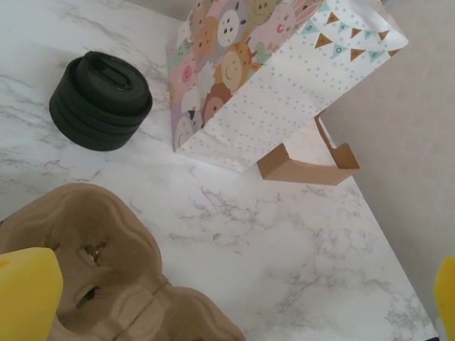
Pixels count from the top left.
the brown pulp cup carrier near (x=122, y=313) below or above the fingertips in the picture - Below
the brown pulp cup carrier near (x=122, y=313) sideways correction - Left: 3.4 inches
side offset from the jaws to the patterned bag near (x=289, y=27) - Right: 1.4 inches
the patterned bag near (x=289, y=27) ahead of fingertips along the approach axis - 11.7 inches
